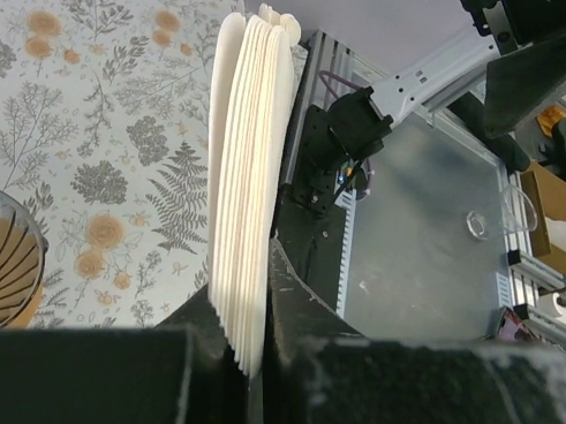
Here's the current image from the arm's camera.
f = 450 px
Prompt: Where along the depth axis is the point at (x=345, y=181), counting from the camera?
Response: around 71.9 cm

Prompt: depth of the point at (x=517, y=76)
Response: around 20.8 cm

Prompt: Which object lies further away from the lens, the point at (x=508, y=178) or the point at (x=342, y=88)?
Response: the point at (x=508, y=178)

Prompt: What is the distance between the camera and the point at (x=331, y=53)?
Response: around 86.0 cm

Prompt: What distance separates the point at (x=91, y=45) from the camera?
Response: around 57.5 cm

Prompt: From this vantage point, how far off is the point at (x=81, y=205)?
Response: around 48.9 cm

